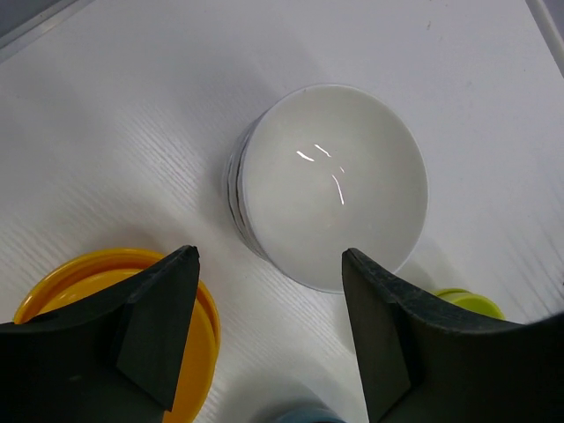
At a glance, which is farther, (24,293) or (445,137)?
(445,137)

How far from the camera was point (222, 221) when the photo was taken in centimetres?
28.7

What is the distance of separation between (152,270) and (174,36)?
0.227 meters

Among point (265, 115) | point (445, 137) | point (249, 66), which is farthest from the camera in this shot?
point (445, 137)

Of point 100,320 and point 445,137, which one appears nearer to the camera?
point 100,320

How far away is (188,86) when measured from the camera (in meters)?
0.274

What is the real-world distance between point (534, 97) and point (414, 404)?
0.471m

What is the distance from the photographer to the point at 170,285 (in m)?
0.103

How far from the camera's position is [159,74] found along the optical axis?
0.266 meters

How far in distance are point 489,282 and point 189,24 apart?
0.404 meters

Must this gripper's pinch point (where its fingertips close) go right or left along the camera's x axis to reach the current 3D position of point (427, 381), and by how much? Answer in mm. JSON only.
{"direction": "right", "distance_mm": 30}

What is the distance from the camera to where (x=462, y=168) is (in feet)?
1.222

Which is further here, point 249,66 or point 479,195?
point 479,195

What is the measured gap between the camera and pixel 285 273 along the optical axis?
0.601ft

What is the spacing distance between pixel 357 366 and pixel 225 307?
205 mm

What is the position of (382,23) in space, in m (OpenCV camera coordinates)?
(0.095, -0.188, 0.332)

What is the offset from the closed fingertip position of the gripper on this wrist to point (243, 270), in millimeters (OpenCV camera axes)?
(-29, 30, 146)

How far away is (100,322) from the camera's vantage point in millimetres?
69

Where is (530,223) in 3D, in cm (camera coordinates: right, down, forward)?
(29.5, 0.8, 41.0)

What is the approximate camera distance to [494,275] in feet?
1.292

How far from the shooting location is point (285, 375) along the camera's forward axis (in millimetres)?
312

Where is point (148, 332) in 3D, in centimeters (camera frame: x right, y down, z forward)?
(-3.4, 2.9, 8.6)

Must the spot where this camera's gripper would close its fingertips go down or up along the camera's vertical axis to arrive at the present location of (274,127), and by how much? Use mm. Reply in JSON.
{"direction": "up", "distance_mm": 69}

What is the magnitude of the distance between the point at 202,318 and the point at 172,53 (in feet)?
0.664

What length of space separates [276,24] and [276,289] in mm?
231

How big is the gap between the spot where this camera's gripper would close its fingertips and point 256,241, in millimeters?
41

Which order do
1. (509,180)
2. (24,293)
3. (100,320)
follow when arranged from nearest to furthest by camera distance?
1. (100,320)
2. (24,293)
3. (509,180)
